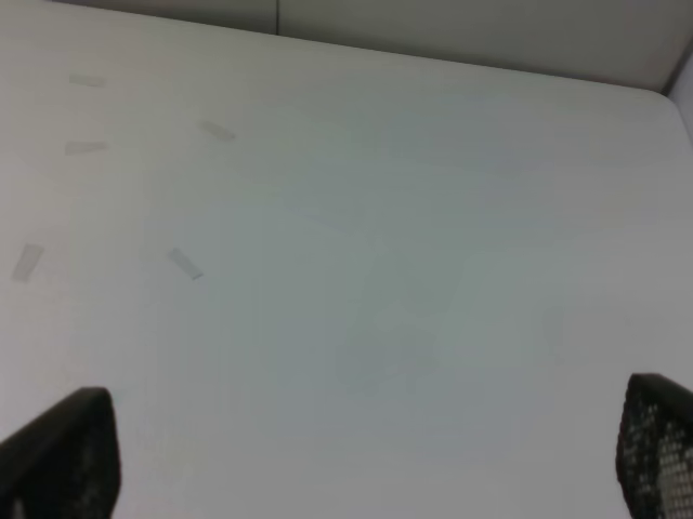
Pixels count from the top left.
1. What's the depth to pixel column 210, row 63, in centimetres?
62 cm
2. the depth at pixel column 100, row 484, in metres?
0.11 m
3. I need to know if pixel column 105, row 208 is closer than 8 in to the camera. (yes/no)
no
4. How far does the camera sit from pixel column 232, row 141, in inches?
22 in
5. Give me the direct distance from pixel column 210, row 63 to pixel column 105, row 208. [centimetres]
20 cm
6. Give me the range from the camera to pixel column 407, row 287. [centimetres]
48 cm
